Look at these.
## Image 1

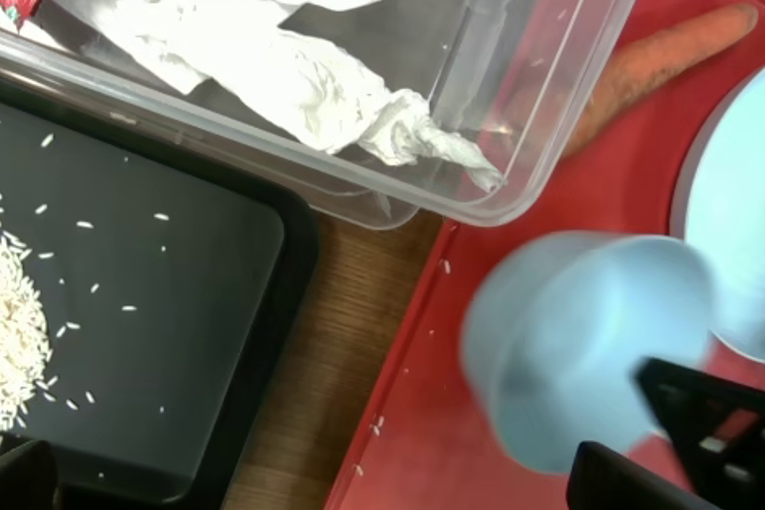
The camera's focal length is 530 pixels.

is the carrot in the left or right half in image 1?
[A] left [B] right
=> B
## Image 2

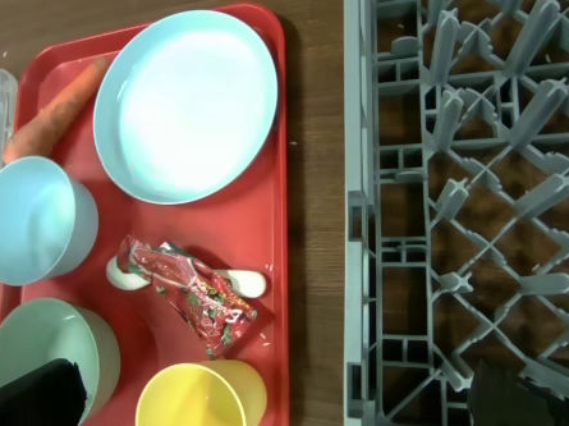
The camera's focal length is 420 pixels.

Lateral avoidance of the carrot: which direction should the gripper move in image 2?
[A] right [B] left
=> A
